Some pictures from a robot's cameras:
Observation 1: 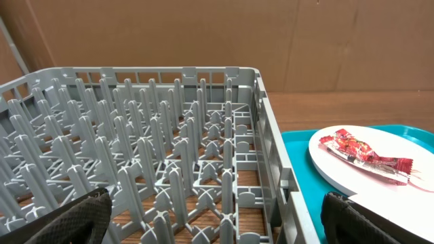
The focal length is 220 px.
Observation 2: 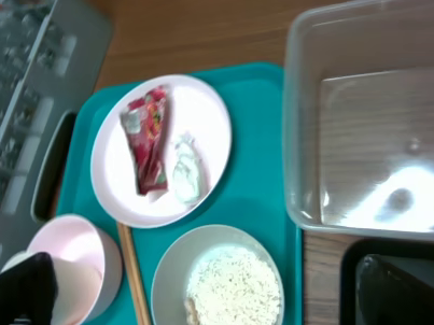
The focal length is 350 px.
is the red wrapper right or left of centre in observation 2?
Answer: left
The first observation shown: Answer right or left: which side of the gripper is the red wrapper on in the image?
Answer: right
